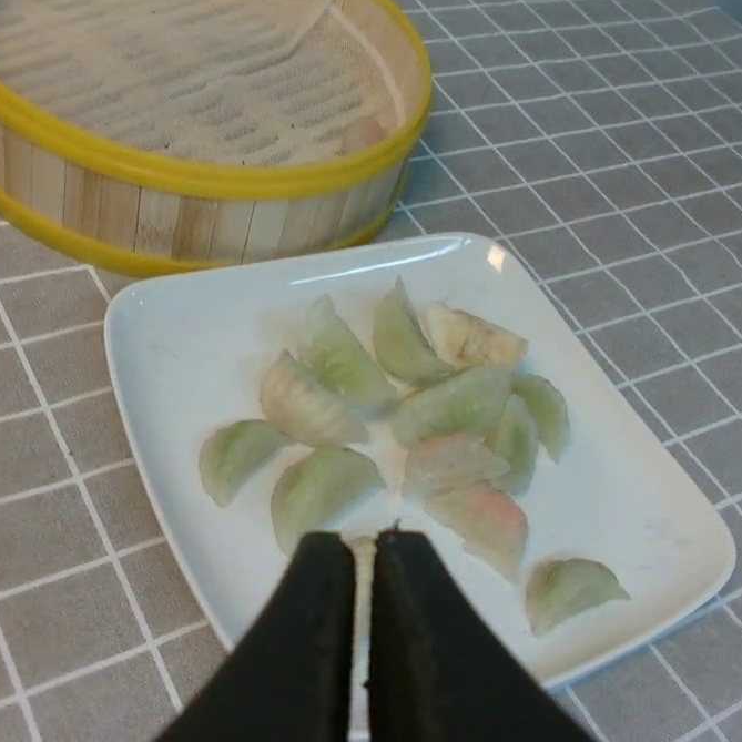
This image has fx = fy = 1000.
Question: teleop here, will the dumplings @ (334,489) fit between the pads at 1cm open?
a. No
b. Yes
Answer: a. No

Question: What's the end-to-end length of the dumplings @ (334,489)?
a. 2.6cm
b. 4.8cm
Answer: b. 4.8cm

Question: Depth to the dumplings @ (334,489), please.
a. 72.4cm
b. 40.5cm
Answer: b. 40.5cm

